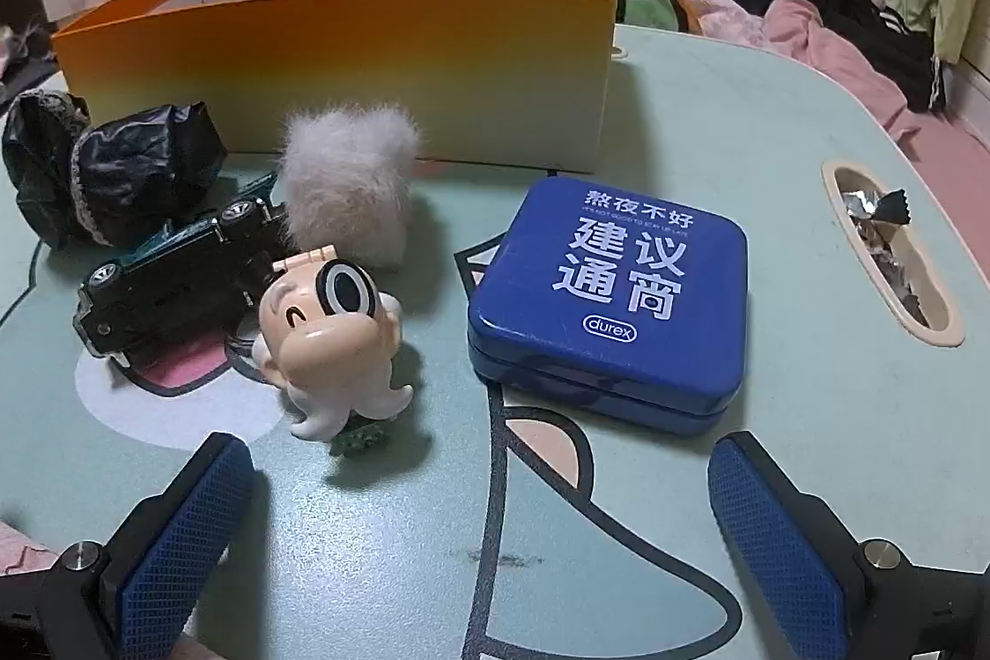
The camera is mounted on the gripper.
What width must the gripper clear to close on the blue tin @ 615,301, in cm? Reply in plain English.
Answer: The blue tin @ 615,301 measures 6.6 centimetres across.
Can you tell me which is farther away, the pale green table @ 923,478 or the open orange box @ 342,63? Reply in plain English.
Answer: Of the two, the pale green table @ 923,478 and the open orange box @ 342,63, the farther is the open orange box.
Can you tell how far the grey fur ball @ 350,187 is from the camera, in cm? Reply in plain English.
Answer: The grey fur ball @ 350,187 sits 13.1 centimetres from the camera.
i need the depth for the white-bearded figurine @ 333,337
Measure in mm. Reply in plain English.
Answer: Measured from the camera, the white-bearded figurine @ 333,337 is 106 millimetres away.
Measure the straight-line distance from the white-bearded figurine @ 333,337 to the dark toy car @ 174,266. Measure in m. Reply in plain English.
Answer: The real-world distance between the white-bearded figurine @ 333,337 and the dark toy car @ 174,266 is approximately 0.063 metres.
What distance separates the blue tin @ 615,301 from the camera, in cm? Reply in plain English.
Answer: Seen from the camera, the blue tin @ 615,301 lies at a depth of 12.4 centimetres.
